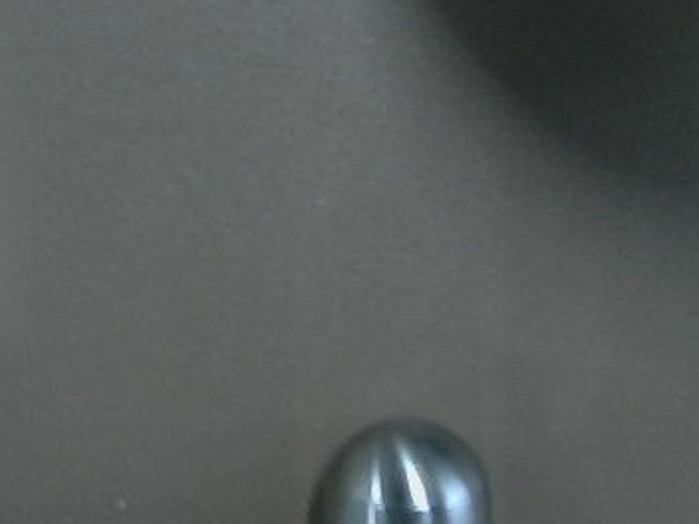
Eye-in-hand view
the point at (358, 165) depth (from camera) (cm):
14.5
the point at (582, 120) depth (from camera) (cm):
14.6
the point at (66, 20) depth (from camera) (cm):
14.1
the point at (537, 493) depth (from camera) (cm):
15.2
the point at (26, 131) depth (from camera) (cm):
14.2
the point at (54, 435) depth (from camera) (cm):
14.8
